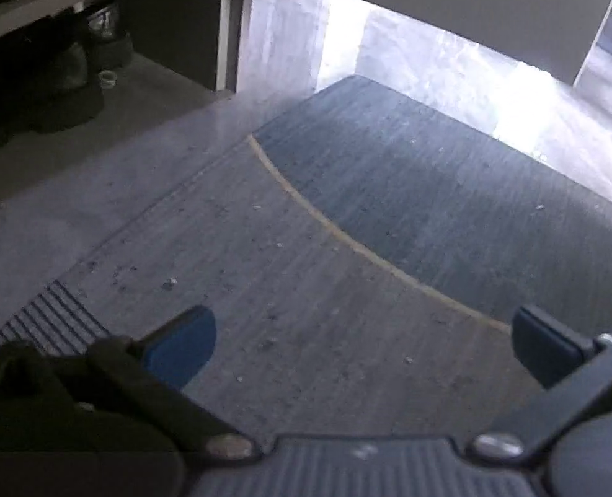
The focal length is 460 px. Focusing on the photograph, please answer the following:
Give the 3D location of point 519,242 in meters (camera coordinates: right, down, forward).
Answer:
(0.221, -0.003, 0.442)

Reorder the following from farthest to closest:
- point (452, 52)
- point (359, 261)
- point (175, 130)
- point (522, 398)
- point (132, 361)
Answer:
point (452, 52) > point (175, 130) > point (359, 261) > point (522, 398) > point (132, 361)

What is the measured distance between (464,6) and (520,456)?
0.389 meters

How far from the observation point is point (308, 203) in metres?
0.447

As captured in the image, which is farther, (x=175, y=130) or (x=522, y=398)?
(x=175, y=130)

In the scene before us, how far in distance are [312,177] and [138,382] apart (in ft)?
1.328

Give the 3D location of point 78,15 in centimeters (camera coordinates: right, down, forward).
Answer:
(-32.8, -30.6, 52.3)

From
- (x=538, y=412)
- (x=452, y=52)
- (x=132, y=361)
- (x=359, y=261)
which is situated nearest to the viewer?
(x=538, y=412)

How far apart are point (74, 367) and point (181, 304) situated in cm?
27.3

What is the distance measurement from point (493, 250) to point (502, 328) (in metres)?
0.092

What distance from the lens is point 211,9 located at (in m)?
0.497

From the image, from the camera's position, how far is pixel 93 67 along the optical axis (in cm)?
50.0

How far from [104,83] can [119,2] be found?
5.65 inches

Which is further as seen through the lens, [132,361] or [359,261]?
[359,261]

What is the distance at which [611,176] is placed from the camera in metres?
0.555

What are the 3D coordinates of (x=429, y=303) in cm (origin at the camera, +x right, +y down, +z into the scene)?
(10.4, 4.8, 38.3)

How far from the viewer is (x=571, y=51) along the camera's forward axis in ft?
1.040

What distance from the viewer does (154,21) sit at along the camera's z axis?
0.557m

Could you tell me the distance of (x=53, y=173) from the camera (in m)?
0.438

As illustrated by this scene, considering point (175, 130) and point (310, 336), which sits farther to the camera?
point (175, 130)

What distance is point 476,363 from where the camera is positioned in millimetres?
347

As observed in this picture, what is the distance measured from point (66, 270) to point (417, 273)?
31.3 cm

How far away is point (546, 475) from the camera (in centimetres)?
5.1
